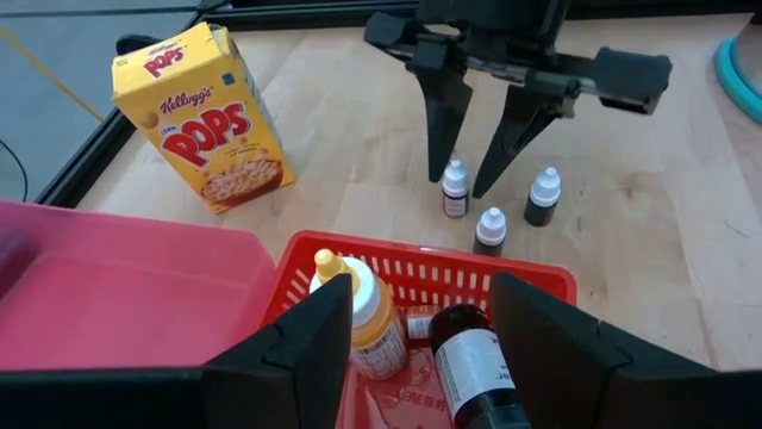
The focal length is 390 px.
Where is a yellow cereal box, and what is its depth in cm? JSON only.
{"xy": [186, 93], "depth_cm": 23.2}
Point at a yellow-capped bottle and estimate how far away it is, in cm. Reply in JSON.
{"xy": [379, 343], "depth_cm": 17.3}
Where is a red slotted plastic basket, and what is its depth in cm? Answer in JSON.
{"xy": [432, 275], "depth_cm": 21.5}
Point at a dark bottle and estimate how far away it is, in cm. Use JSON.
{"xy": [545, 186], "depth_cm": 23.3}
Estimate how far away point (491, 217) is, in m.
0.22
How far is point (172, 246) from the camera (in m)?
0.25
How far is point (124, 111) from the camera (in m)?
0.23
